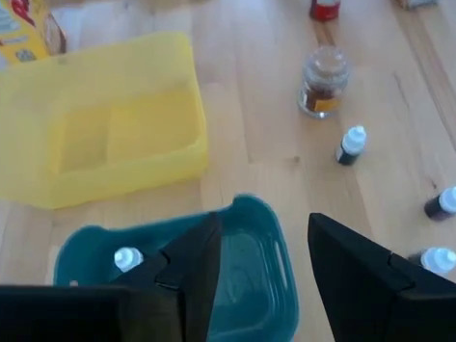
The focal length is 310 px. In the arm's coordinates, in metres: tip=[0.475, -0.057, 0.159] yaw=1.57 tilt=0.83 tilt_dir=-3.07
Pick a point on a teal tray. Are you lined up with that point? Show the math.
Teal tray: at (254, 316)
Going straight down, the gripper lands at: (264, 286)
Error right in the picture: about -0.008 m
Error up in the picture: about -0.022 m
Picture right, in the arm's axes = (cos(yaw), sin(yaw)) = (cos(1.57), sin(1.57)) = (0.001, 1.000)
Picture up, in the arm's axes = (-sin(yaw), cos(yaw)) = (-1.000, 0.001)
Move = error right * picture right + error up * picture up = -0.008 * (0.001, 1.000) + (-0.022) * (-1.000, 0.001) = (0.022, -0.008) m
Goal = tip + move = (0.475, -0.057) + (0.022, -0.008) = (0.497, -0.065) m
Length of the move = sqrt(0.022^2 + (-0.008)^2) = 0.023 m
Lined up (within 0.02 m)? 0.023 >= 0.02, so no
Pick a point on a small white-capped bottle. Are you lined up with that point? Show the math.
Small white-capped bottle: at (351, 148)
Going straight down, the gripper lands at: (264, 286)
Error right in the picture: about 0.077 m
Error up in the picture: about 0.104 m
Picture right, in the arm's axes = (cos(yaw), sin(yaw)) = (cos(1.57), sin(1.57)) = (0.001, 1.000)
Picture up, in the arm's axes = (-sin(yaw), cos(yaw)) = (-1.000, 0.001)
Move = error right * picture right + error up * picture up = 0.077 * (0.001, 1.000) + 0.104 * (-1.000, 0.001) = (-0.104, 0.077) m
Goal = tip + move = (0.475, -0.057) + (-0.104, 0.077) = (0.371, 0.020) m
Length of the move = sqrt((-0.104)^2 + 0.077^2) = 0.129 m
Lined up (within 0.02 m)? 0.129 >= 0.02, so no
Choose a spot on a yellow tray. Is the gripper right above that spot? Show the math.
Yellow tray: at (93, 128)
Going straight down, the gripper lands at: (264, 286)
Error right in the picture: about -0.171 m
Error up in the picture: about 0.157 m
Picture right, in the arm's axes = (cos(yaw), sin(yaw)) = (cos(1.57), sin(1.57)) = (0.001, 1.000)
Picture up, in the arm's axes = (-sin(yaw), cos(yaw)) = (-1.000, 0.001)
Move = error right * picture right + error up * picture up = -0.171 * (0.001, 1.000) + 0.157 * (-1.000, 0.001) = (-0.157, -0.171) m
Goal = tip + move = (0.475, -0.057) + (-0.157, -0.171) = (0.318, -0.228) m
Length of the move = sqrt((-0.157)^2 + (-0.171)^2) = 0.232 m
Lined up (within 0.02 m)? 0.232 >= 0.02, so no
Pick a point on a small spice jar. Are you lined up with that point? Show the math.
Small spice jar: at (325, 70)
Going straight down, the gripper lands at: (264, 286)
Error right in the picture: about 0.058 m
Error up in the picture: about 0.163 m
Picture right, in the arm's axes = (cos(yaw), sin(yaw)) = (cos(1.57), sin(1.57)) = (0.001, 1.000)
Picture up, in the arm's axes = (-sin(yaw), cos(yaw)) = (-1.000, 0.001)
Move = error right * picture right + error up * picture up = 0.058 * (0.001, 1.000) + 0.163 * (-1.000, 0.001) = (-0.163, 0.058) m
Goal = tip + move = (0.475, -0.057) + (-0.163, 0.058) = (0.312, 0.001) m
Length of the move = sqrt((-0.163)^2 + 0.058^2) = 0.173 m
Lined up (within 0.02 m)? 0.173 >= 0.02, so no
